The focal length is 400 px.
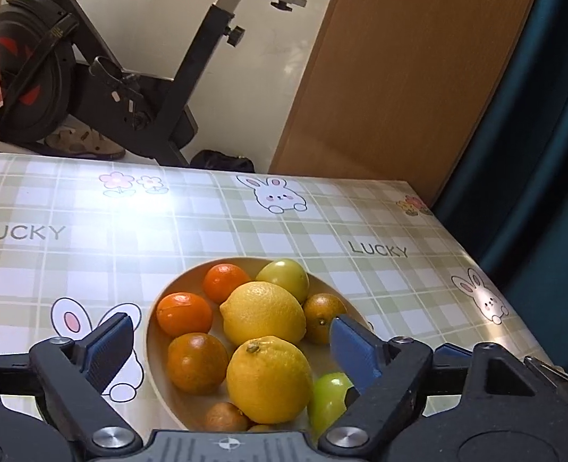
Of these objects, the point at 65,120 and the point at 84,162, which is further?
the point at 65,120

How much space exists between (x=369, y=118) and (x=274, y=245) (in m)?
0.33

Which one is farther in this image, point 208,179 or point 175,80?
point 175,80

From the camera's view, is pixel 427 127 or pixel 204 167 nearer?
pixel 427 127

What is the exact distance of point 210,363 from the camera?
0.794ft

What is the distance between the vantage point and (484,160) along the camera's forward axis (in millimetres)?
607

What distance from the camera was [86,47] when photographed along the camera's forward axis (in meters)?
0.88

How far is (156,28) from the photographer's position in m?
1.12

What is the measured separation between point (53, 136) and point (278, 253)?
1051 millimetres

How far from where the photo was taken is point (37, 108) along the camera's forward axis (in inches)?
38.07

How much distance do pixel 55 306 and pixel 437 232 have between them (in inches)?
20.20

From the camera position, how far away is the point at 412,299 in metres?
0.42

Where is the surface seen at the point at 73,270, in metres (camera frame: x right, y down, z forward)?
(-0.176, 0.034, 0.299)

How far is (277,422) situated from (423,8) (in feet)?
1.89

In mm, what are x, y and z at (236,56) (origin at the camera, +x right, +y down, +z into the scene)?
(-142, -565, 1192)

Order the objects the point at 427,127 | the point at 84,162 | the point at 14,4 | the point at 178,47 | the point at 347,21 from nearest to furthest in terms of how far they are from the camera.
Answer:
1. the point at 84,162
2. the point at 347,21
3. the point at 427,127
4. the point at 14,4
5. the point at 178,47

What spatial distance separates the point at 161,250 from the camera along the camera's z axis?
1.167ft

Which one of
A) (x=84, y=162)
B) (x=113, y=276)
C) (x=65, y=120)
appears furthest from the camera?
(x=65, y=120)

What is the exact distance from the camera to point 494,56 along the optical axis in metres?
0.53

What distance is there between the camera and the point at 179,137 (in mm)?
1047

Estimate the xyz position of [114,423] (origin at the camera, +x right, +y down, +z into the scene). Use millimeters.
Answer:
(-30, 36, 62)

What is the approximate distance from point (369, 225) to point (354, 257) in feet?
0.28

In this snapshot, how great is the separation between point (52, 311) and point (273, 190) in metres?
0.32
